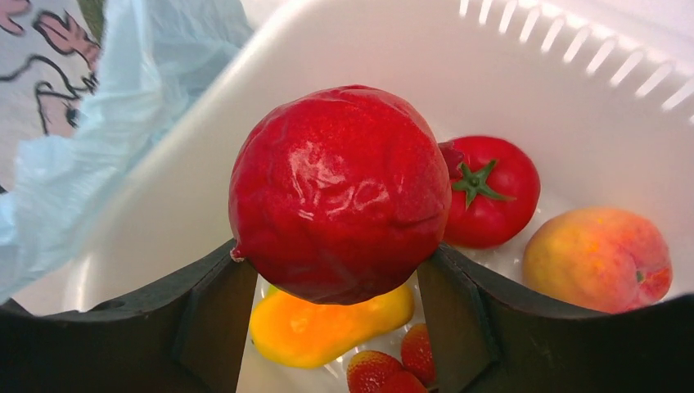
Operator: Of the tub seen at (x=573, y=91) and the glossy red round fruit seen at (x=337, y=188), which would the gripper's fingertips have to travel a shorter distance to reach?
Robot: The glossy red round fruit
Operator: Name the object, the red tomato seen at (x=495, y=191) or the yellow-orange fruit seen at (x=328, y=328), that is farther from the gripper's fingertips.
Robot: The red tomato
